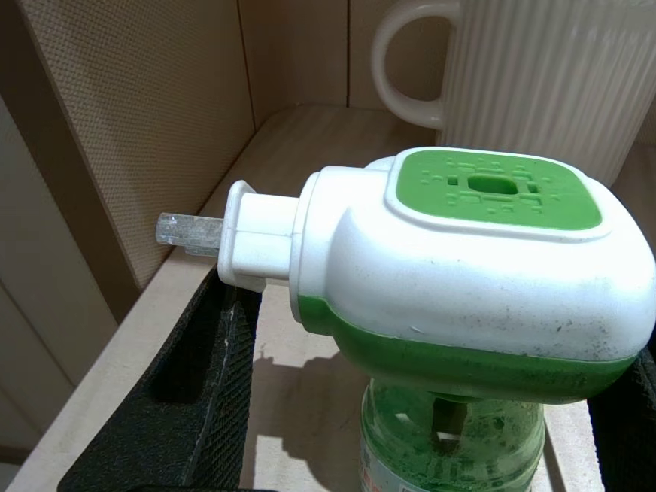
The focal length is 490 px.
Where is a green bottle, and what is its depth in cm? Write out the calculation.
Position in the image: (451, 459)
Edge pixels: (360, 455), (532, 480)
Apparent size = √((532 - 360)² + (480 - 455)²) = 174 px
True size ≈ 3.6 cm
Depth = focal length × true size / apparent size = 490 × 3.6 / 174 = 10.1 cm
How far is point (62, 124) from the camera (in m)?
0.138
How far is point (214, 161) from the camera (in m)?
0.227
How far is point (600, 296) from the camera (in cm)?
6.3
